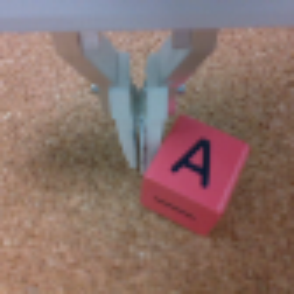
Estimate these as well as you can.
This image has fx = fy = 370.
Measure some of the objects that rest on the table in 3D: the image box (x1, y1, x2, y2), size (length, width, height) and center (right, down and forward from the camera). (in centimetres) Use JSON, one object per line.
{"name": "red letter cube", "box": [140, 116, 248, 234], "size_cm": [3.8, 3.5, 3.8], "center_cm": [2.2, 1.5, 16.9]}

